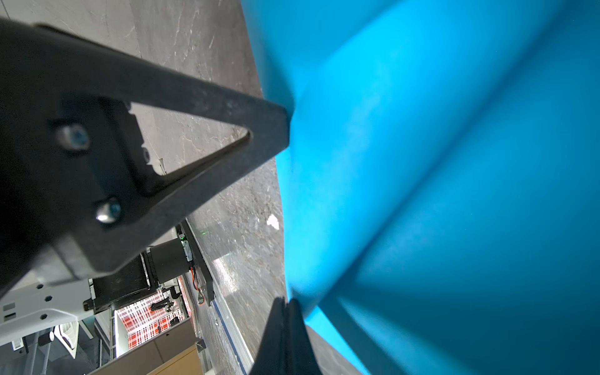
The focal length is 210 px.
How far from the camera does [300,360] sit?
2.38 inches

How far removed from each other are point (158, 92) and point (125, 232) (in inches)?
1.65

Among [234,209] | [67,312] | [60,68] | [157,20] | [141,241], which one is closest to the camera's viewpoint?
[60,68]

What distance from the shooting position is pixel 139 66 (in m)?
0.056

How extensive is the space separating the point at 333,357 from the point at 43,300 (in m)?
0.352

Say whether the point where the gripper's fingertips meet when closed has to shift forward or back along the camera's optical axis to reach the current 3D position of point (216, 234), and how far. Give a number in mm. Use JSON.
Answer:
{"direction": "forward", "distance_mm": 136}

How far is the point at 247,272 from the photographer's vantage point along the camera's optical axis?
0.569 feet

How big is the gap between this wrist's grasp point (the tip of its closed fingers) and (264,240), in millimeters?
44

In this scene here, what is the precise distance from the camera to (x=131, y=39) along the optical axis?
1.494ft

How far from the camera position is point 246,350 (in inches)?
9.50

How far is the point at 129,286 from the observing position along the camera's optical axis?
11.94 inches

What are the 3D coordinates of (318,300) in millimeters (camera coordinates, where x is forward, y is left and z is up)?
(87, -13, -44)

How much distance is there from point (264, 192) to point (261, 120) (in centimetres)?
4.9

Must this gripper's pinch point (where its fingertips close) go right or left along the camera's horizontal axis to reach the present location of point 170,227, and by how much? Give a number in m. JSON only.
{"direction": "left", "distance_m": 0.040}

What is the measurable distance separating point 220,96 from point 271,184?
0.165 feet

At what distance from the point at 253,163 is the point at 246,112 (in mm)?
18

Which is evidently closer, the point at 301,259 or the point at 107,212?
the point at 107,212

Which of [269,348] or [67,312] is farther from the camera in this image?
[67,312]

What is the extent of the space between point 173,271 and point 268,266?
296 millimetres

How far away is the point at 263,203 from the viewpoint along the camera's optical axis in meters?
0.121

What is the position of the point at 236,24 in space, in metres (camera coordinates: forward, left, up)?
(0.100, 0.024, 0.073)

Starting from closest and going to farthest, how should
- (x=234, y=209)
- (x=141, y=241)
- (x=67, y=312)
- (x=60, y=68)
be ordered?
(x=60, y=68), (x=141, y=241), (x=234, y=209), (x=67, y=312)

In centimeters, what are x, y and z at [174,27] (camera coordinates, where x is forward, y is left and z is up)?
(18.4, 9.8, 13.1)

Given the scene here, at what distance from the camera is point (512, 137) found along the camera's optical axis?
0.038 metres

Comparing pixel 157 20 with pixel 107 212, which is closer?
pixel 107 212

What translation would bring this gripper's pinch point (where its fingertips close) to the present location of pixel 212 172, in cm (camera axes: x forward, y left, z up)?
(-1.9, 2.6, 5.5)

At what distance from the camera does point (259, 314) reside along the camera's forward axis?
17.2 centimetres
